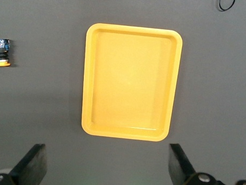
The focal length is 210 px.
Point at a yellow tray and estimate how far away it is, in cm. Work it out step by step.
Pixel: (132, 82)
Edges: (124, 138), (135, 26)
Apparent span = sqrt((135 - 124)**2 + (138 - 26)**2) = 113 px
Physical span ~ 33.6 cm
Distance from the camera = focal length * physical span / apparent span = 210 * 33.6 / 113 = 62.4 cm
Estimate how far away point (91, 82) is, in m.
0.620
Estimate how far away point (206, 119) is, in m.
0.647
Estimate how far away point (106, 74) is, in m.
0.625
